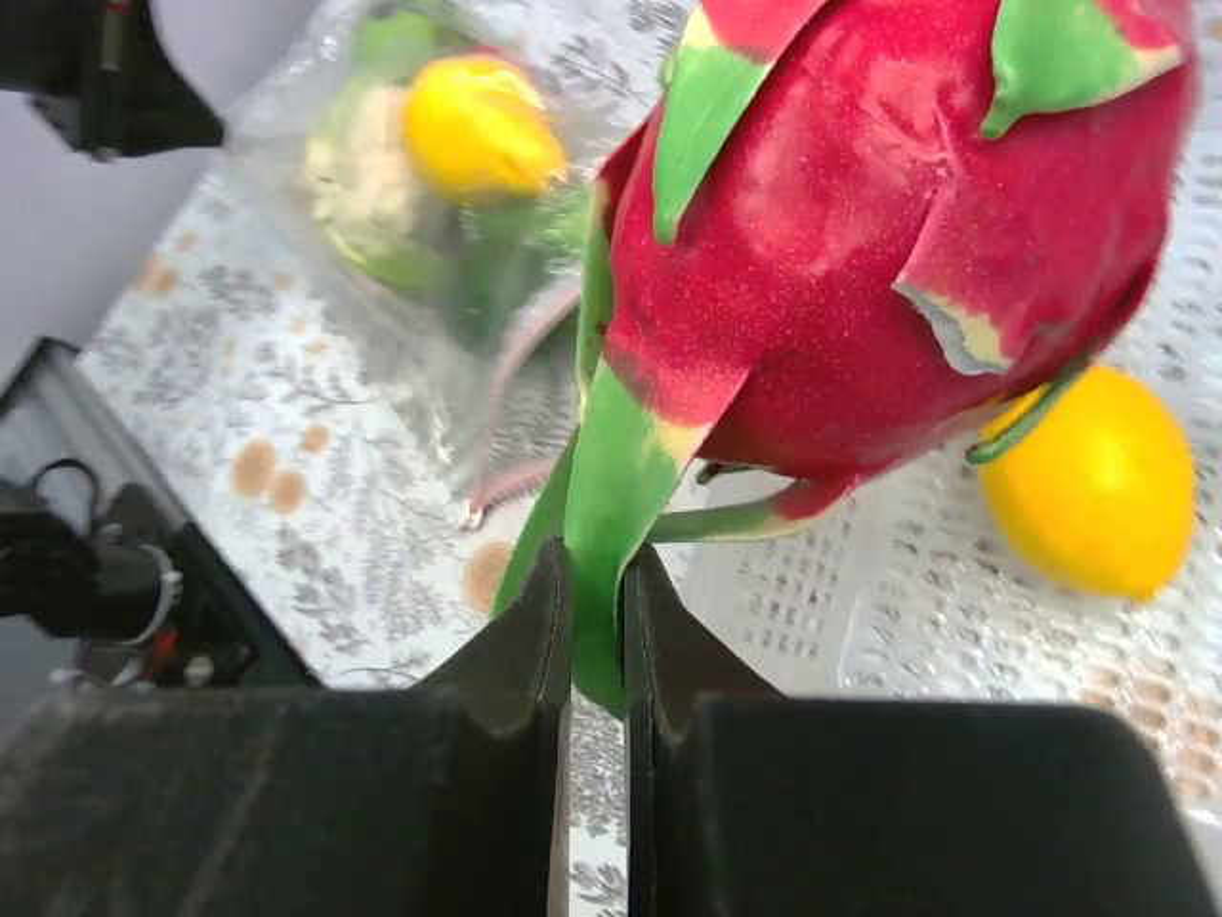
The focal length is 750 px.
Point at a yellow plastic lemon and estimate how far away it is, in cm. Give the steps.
Position in the image: (478, 134)
Opposite edges: (471, 56), (491, 196)
Apparent span = sqrt((491 - 471)**2 + (196 - 56)**2) = 141 px
Physical span ~ 7.0 cm
Distance from the camera = focal length * physical span / apparent span = 750 * 7.0 / 141 = 37.2 cm
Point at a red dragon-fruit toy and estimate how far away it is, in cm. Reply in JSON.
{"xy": [881, 218], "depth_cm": 10.0}
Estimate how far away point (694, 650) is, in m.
0.09
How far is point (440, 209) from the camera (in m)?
0.41
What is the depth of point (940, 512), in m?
0.32
